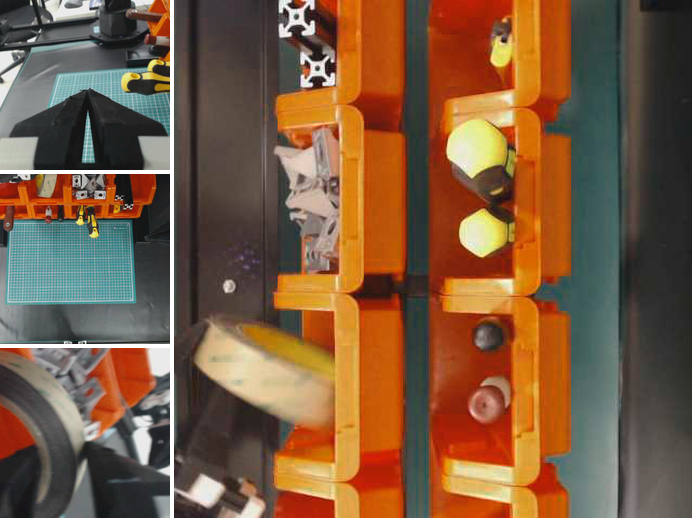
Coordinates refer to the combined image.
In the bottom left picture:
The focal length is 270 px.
Does the spot at (x=30, y=412) appear closer to the camera than the spot at (x=90, y=375) in this picture?
Yes.
Please report the distance between the lens and the spot at (x=44, y=416). Answer in a sentence.
The spot at (x=44, y=416) sits 0.127 m from the camera.
Can you tell how far the spot at (x=97, y=366) is from the camera? Answer in a sentence.
From the lens, the spot at (x=97, y=366) is about 0.266 m away.
Looking at this photo, would you say the spot at (x=54, y=361) is nearer to the camera than the spot at (x=110, y=401)?
Yes.
What's the distance from my viewpoint to the spot at (x=108, y=369)? Answer in a sentence.
The spot at (x=108, y=369) appears at a camera distance of 0.265 m.
